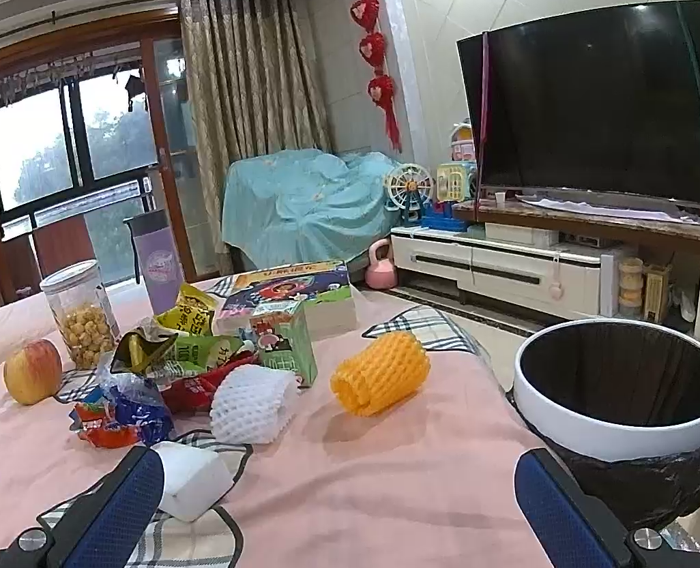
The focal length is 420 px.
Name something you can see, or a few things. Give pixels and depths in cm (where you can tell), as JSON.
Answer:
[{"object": "white foam block", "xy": [192, 478], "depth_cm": 23.9}, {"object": "TV cabinet", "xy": [520, 276], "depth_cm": 153.2}, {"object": "orange foam net", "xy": [381, 374]}, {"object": "black liner", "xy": [622, 386], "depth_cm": 37.2}, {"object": "white foam net", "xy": [254, 406]}]

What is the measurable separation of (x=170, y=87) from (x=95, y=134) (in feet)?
4.52

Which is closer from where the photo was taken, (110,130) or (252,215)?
(252,215)

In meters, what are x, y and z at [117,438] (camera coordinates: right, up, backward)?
(-0.217, -0.139, -0.328)

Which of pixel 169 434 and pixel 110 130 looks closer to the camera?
pixel 169 434

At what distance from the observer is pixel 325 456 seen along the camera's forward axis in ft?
0.99

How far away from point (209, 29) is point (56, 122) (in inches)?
77.80

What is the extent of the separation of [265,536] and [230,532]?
2.5 cm

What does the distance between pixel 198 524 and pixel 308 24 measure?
3.38 metres

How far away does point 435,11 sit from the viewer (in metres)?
1.90

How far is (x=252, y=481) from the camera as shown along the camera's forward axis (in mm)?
281

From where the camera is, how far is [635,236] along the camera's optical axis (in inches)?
44.54

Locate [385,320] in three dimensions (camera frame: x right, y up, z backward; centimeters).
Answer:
(4.7, -4.8, -55.3)

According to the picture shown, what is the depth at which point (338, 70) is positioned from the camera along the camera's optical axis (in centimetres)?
273.6

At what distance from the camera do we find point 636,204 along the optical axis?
122.3 cm

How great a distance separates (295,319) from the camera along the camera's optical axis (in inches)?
15.75

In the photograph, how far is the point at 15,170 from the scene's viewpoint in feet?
9.67

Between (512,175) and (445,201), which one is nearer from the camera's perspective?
(512,175)
